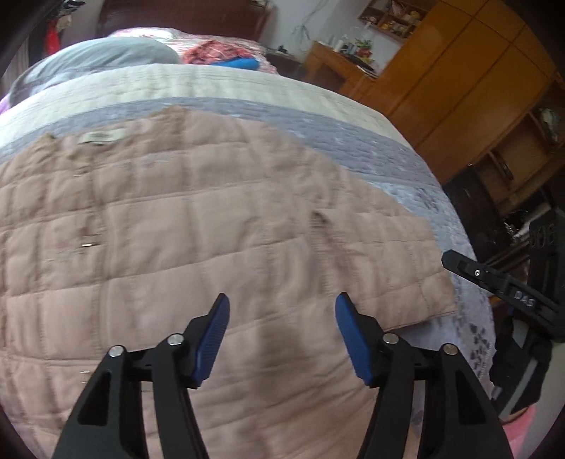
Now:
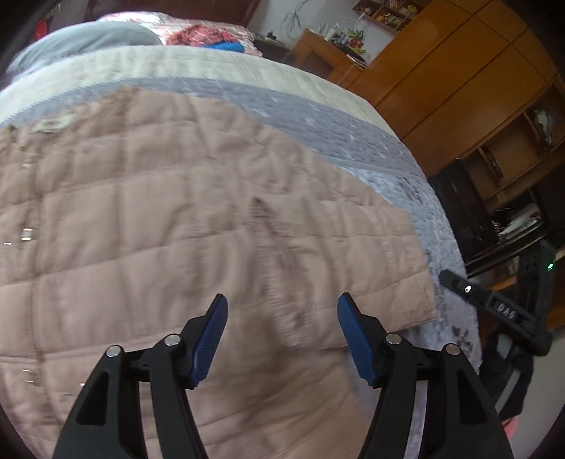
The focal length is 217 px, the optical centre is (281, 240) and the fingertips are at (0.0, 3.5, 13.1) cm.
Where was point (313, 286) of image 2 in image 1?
[363, 281]
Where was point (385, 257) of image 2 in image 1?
[411, 259]
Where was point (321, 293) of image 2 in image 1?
[369, 286]
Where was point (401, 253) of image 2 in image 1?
[424, 256]
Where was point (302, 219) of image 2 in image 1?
[351, 228]
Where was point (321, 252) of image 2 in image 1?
[366, 254]
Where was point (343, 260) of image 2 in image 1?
[381, 261]
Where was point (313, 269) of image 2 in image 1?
[362, 268]
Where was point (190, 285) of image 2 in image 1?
[263, 284]
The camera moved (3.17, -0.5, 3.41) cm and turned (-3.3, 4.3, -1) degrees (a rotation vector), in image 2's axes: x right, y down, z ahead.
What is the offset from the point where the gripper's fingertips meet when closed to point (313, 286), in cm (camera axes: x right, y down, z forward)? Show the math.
In image 1: (363, 281)
Lens distortion: too large to triangulate
Estimated depth ≈ 15.6 cm
Right of the camera = (x - centre x) * depth / focal length = (313 - 281) * 15.6 / 217 = 2.3 cm
Down from the camera = (y - centre y) * depth / focal length = (286 - 240) * 15.6 / 217 = 3.3 cm
Offset = (right, down, depth) - fingertips = (2.3, 3.3, 15.6) - (0.0, 3.5, 13.1) = (2.3, -0.2, 2.5) cm
Would the fingertips close on that exact spot? no
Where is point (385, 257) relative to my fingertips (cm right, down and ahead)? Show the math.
In image 1: (411, 259)
Lens distortion: too large to triangulate
Estimated depth ≈ 20.5 cm
Right of the camera ≈ 10.7 cm
Down from the camera ≈ 1.8 cm
Offset = (right, down, depth) - fingertips = (10.7, 1.8, 20.5) - (0.0, 3.5, 13.1) = (10.7, -1.7, 7.4) cm
Would the fingertips close on that exact spot? no
